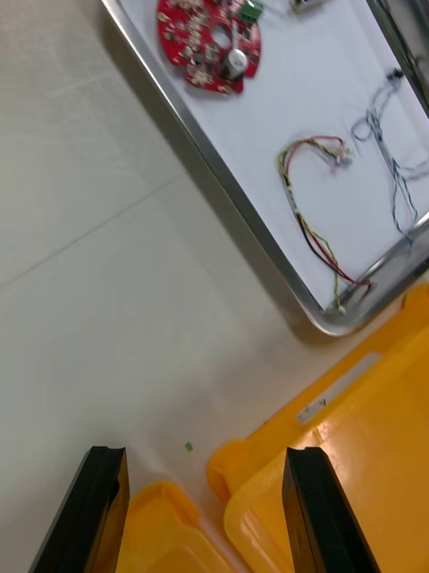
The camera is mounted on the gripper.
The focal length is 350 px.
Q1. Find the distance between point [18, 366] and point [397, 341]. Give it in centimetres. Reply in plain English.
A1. As the crow flies, point [18, 366] to point [397, 341] is 30.7 centimetres.

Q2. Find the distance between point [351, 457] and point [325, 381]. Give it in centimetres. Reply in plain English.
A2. As the crow flies, point [351, 457] to point [325, 381] is 9.1 centimetres.

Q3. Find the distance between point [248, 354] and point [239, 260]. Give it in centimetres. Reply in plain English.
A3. As the crow flies, point [248, 354] to point [239, 260] is 8.2 centimetres.

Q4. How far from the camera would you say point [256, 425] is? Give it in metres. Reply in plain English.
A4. Along the camera's viewing axis, point [256, 425] is 0.315 metres out.

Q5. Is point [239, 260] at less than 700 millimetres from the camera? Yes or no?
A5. Yes.

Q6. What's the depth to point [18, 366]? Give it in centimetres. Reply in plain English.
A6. The estimated depth of point [18, 366] from the camera is 25.6 centimetres.

